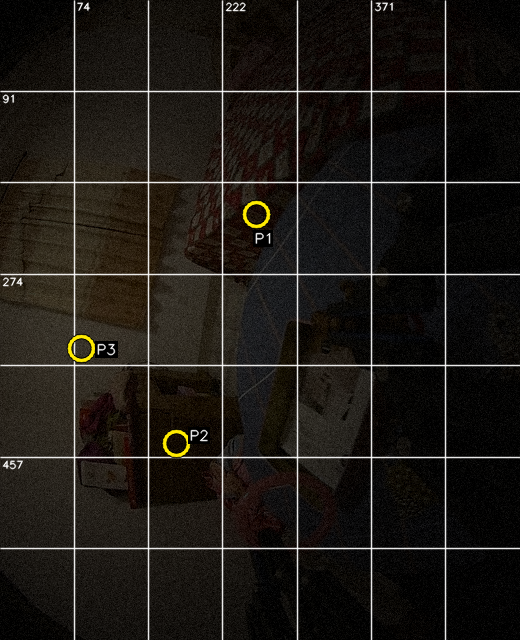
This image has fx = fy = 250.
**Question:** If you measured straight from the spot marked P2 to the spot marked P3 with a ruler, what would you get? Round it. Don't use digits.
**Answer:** one hundred forty-three centimetres

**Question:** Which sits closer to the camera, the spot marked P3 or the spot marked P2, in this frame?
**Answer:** the spot marked P2

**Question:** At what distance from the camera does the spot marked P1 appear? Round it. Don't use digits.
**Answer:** seventy-six centimetres

